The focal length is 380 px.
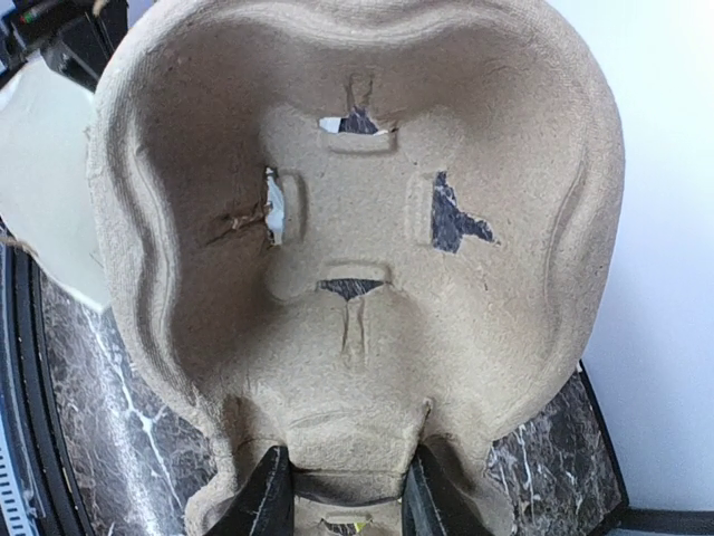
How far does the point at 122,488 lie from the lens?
328 mm

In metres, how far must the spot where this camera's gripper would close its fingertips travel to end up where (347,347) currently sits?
0.032

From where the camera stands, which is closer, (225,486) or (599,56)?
(225,486)

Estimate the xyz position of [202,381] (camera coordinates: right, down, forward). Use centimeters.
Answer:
(-3.3, 2.6, 8.1)

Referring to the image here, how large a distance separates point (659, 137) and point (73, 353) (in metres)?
0.760

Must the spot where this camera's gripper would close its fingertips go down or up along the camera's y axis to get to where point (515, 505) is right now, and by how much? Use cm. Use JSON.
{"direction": "down", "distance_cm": 26.7}

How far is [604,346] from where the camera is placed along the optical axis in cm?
49.6

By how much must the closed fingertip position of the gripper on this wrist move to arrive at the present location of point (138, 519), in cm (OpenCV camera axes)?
(-23.1, 22.7, 22.5)

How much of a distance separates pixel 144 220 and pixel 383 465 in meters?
0.075

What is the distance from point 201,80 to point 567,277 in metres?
0.084

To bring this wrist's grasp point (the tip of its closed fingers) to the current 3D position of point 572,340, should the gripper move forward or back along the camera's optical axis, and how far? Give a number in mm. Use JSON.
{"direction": "back", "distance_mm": 20}

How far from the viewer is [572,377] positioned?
1.669 ft

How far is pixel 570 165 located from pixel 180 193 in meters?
0.079

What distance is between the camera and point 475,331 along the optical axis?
0.310 feet

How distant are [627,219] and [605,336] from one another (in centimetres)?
18.7

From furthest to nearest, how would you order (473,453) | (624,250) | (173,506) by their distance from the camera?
(624,250) → (173,506) → (473,453)

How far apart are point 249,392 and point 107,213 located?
0.052m

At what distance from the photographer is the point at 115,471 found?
13.14 inches

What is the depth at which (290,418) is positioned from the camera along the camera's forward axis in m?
0.084

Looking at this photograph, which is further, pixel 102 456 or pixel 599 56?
pixel 599 56

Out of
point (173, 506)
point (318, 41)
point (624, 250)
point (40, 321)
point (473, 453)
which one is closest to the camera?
point (318, 41)

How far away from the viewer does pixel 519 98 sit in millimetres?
68

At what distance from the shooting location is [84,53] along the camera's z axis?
159mm

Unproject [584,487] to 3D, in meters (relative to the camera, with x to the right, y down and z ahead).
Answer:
(0.363, 0.333, 0.439)

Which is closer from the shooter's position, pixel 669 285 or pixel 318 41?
pixel 318 41

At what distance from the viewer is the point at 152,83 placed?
0.058 meters

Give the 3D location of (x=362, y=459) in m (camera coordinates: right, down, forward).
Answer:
(0.004, 0.044, 0.081)
